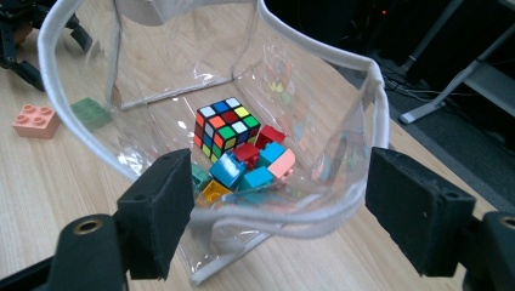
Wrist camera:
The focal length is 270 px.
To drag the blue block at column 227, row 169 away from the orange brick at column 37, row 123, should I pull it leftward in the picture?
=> no
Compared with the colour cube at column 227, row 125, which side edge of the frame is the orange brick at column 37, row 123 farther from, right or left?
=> right
